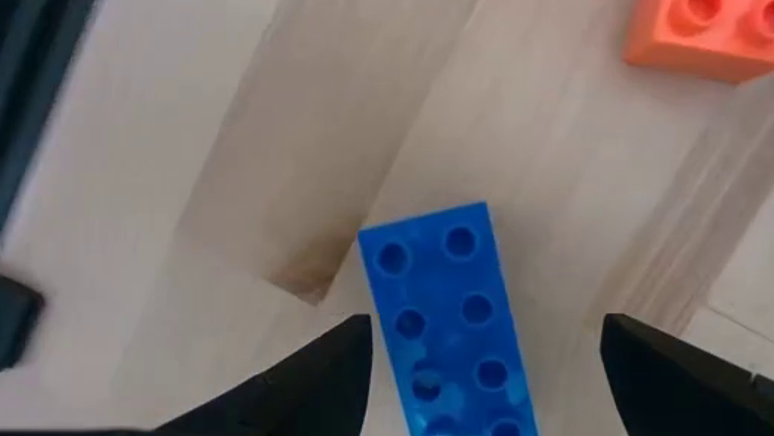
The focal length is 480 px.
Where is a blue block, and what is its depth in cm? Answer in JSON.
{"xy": [430, 253], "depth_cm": 11.5}
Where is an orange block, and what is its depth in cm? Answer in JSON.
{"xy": [715, 28], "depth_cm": 11.0}
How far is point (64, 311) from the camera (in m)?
0.148
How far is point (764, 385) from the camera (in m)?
0.070
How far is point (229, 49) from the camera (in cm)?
13.7
